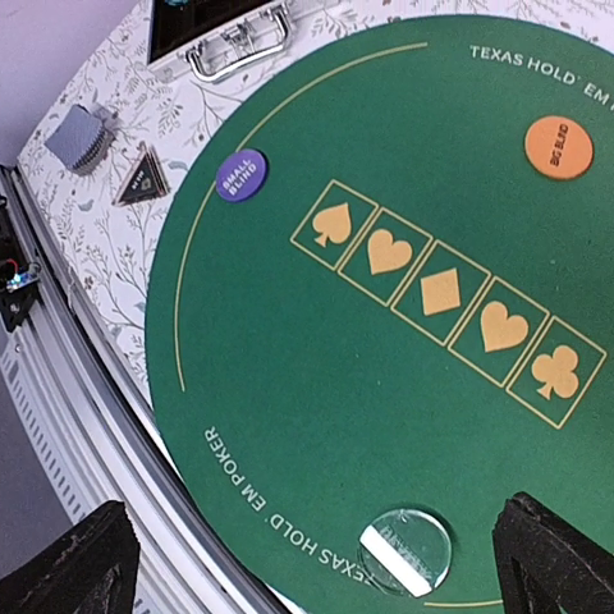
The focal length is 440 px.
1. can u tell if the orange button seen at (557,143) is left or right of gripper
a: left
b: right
b: right
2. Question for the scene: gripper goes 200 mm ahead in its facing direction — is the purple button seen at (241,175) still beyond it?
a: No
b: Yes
b: Yes
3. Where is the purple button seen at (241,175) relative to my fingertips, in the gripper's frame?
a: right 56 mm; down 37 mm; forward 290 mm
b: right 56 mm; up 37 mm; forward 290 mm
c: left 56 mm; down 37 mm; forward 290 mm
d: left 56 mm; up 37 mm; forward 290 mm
d: left 56 mm; up 37 mm; forward 290 mm
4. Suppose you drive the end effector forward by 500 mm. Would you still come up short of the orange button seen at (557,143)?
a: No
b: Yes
a: No
